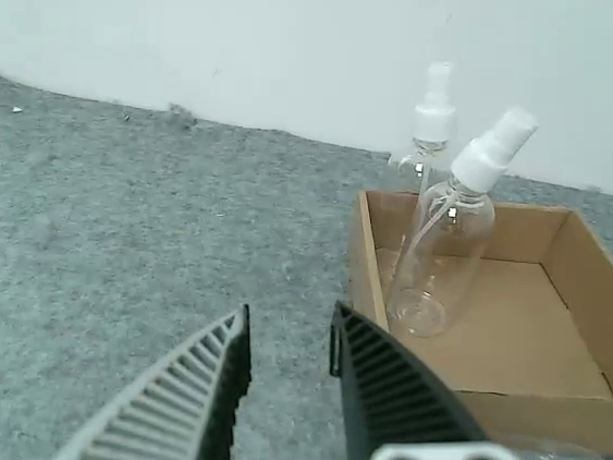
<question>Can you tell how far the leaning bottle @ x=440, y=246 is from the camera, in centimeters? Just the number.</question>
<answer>25.1</answer>
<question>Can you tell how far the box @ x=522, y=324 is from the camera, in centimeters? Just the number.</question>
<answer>29.5</answer>
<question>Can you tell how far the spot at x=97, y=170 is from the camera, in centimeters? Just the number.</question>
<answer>35.6</answer>
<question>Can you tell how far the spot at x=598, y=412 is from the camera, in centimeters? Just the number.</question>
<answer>21.7</answer>
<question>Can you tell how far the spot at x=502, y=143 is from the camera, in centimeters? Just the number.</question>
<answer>21.3</answer>
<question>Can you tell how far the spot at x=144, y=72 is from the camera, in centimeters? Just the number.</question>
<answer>46.4</answer>
